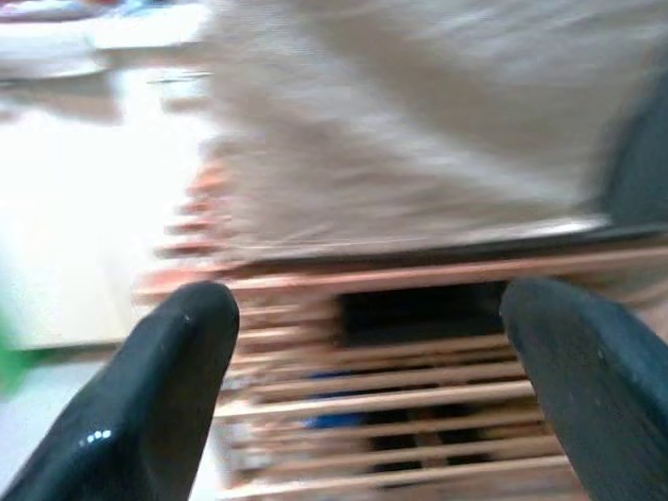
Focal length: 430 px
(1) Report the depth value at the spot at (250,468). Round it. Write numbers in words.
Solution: sixty-nine centimetres
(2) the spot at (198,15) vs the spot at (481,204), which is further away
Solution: the spot at (481,204)
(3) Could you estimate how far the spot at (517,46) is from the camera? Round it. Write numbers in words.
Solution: twenty-eight centimetres
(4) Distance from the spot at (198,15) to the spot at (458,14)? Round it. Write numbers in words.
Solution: sixteen centimetres
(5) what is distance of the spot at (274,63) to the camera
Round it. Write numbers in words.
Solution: twenty-nine centimetres
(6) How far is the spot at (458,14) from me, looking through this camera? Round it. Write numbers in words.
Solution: twenty-seven centimetres
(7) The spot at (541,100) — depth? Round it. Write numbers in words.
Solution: thirty-one centimetres
